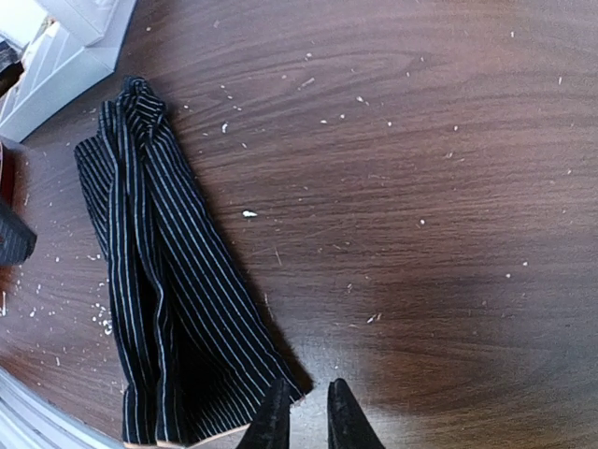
(1) At what distance from the camera does the surface at x=55, y=144 appear?
A. 6.8 in
B. 11.7 in
C. 4.0 in
Solution: B
(2) Depth ordering question: the surface at x=529, y=336 in front of the surface at x=344, y=422 relative to the camera?
A. Yes
B. No
Solution: B
(3) Tell me the distance from the viewpoint to the surface at x=383, y=73.
A. 4.4 in
B. 7.3 in
Solution: B
